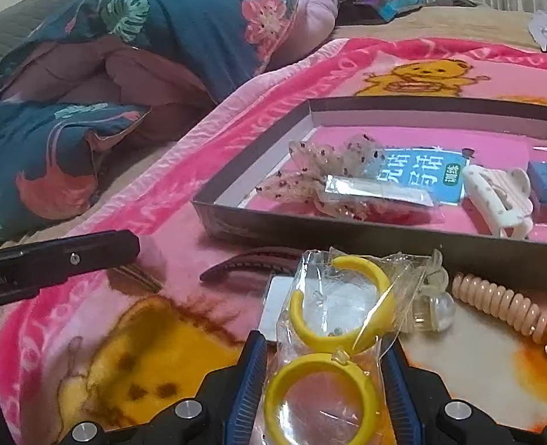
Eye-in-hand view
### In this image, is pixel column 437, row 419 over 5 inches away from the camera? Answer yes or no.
No.

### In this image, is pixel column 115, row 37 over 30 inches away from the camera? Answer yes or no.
No.

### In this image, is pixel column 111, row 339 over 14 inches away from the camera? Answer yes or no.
No.

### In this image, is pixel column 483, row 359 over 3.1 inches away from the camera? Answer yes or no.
Yes.

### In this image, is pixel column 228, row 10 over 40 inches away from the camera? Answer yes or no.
No.

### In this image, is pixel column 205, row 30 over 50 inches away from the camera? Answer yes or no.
No.

